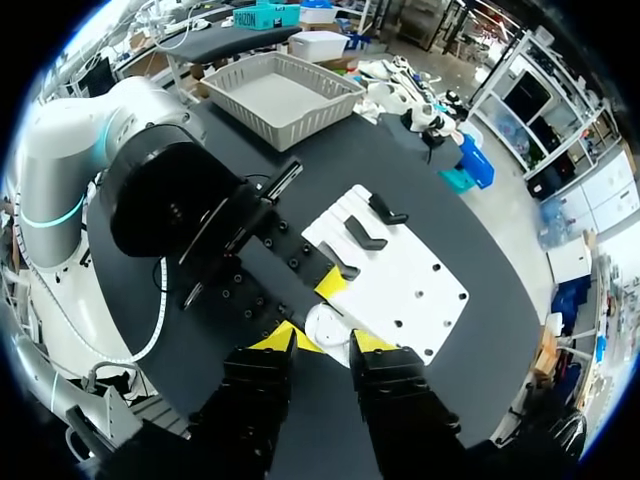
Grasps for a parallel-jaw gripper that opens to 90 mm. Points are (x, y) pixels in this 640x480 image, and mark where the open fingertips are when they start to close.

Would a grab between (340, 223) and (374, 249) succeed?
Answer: No

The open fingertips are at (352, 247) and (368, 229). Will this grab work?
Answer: Yes

